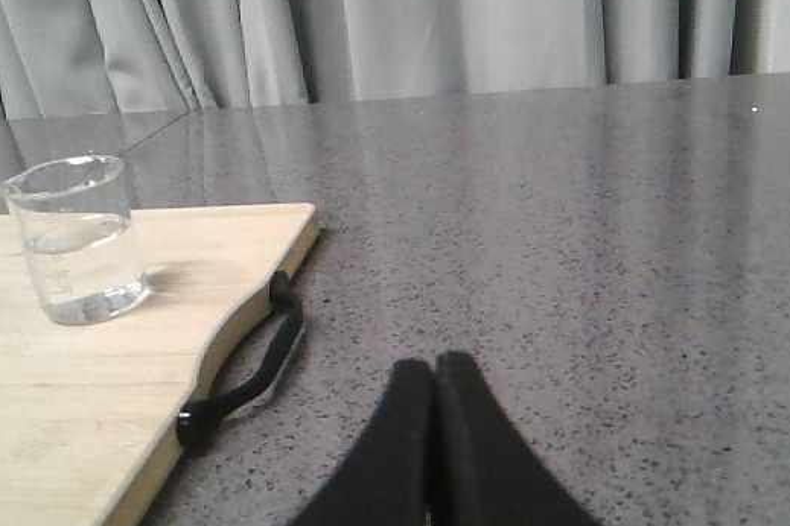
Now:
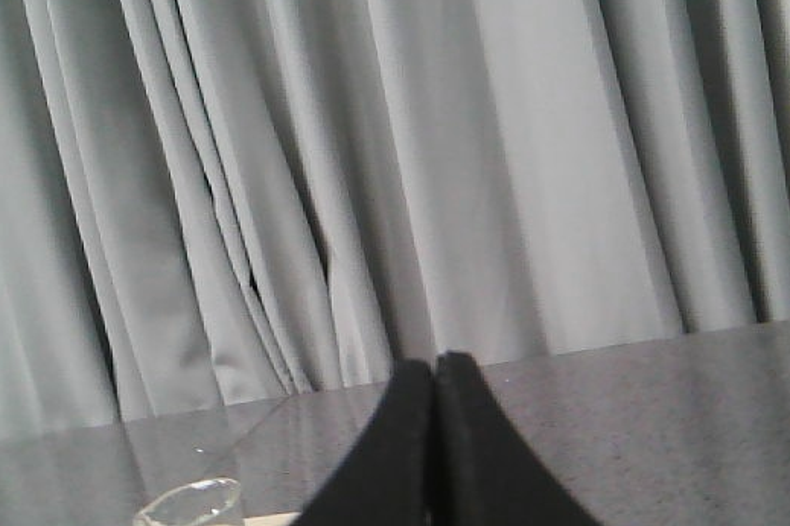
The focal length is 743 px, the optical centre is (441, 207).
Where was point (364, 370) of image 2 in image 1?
[274, 91]
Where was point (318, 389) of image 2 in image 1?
[223, 106]
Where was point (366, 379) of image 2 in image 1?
[275, 100]
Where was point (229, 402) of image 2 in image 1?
[124, 109]
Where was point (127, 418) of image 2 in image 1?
[11, 116]
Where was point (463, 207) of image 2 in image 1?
out of view
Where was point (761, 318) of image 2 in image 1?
[684, 74]
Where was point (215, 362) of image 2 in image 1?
[109, 65]
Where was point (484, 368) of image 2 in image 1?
[400, 100]
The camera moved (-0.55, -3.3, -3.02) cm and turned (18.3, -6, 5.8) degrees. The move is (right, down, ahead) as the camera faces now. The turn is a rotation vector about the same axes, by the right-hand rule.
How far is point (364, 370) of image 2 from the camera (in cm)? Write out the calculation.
Same point in image 1: (274, 91)
Lens distortion: small
With the camera's turn undone = (274, 91) rotated by (-18.3, 6, -5.8) degrees = (355, 344)
Parallax in y = 344 - 370 = -26 px
Pixels from centre = 344 - 207 = 137 px
Depth = (focal length * move down - pixels from centre * move ahead) / parallax = (743 * (-3.3) - 137 * (-3.02)) / (-26) = (-2451.9 - (-413.74)) / (-26) = -2038.16 / (-26) = 78.4 cm
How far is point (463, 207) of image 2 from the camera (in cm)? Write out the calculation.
Same point in image 1: out of view, so can't triangulate
Depth by eye: about 76.8 cm
